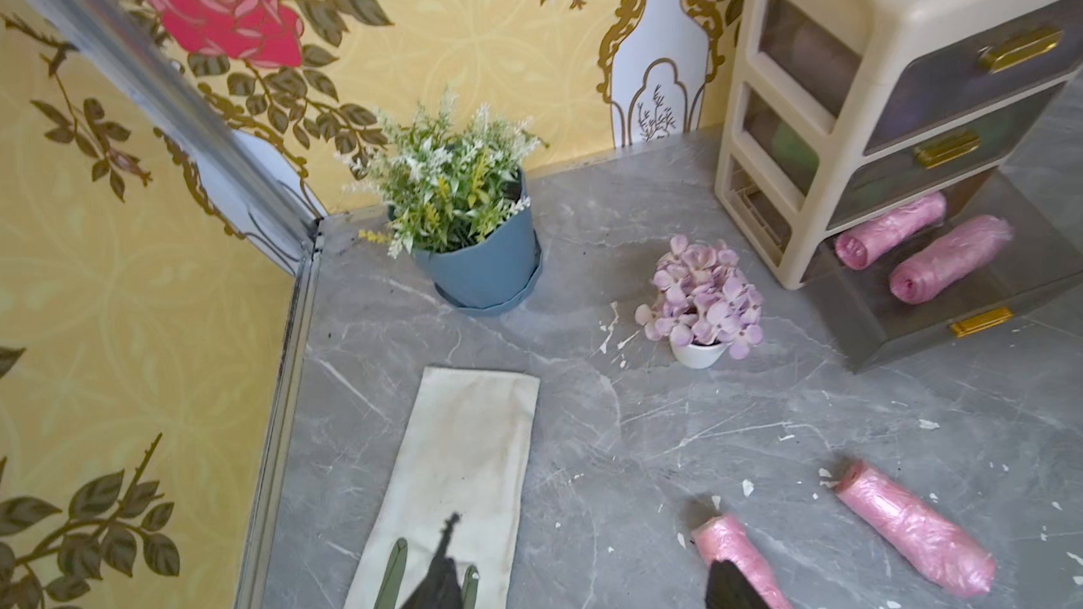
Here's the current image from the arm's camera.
Q1. Starting from the centre of the picture, which direction leads toward the pink roll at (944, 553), left or right?
A1. right

Q2. Suppose the lens faces north horizontally: is the pink roll more to the east or west of the image centre?
A2. east

